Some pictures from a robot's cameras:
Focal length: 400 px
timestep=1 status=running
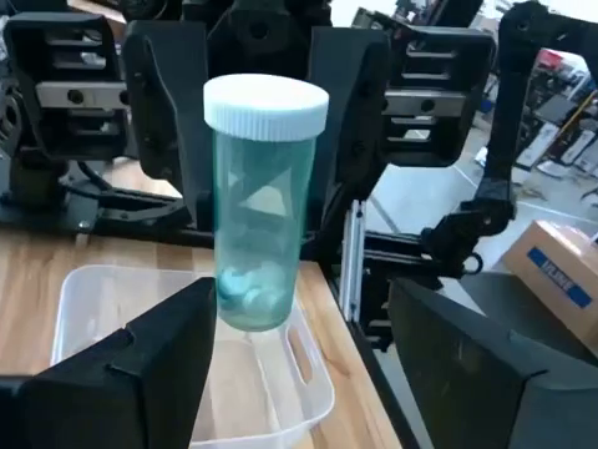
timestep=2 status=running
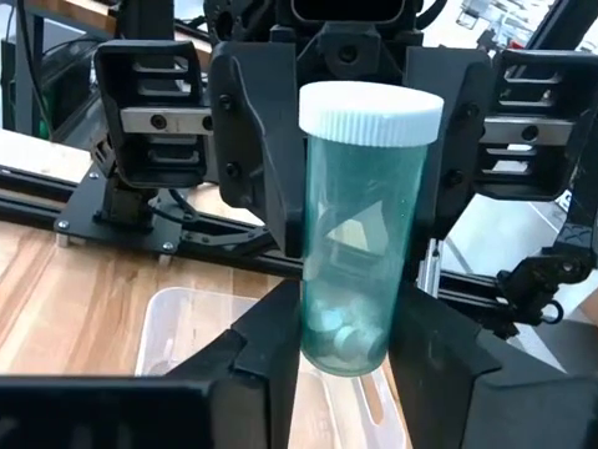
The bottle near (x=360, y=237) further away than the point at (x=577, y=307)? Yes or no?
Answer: No.
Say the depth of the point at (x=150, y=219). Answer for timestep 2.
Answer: 46.3 cm.
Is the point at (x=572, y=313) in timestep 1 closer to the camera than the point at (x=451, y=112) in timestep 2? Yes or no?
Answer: No.
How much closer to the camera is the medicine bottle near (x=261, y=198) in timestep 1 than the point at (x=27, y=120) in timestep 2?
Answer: 132.0 cm.
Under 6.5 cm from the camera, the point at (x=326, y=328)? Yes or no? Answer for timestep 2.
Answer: No.
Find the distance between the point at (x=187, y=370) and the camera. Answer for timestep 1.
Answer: 7.6 cm.
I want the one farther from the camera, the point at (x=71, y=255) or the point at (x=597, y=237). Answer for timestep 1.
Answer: The point at (x=597, y=237).
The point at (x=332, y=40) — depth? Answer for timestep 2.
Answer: 14.6 cm.
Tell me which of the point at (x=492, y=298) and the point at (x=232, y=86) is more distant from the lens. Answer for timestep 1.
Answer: The point at (x=492, y=298).
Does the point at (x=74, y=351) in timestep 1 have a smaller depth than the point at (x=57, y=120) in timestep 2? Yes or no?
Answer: Yes.
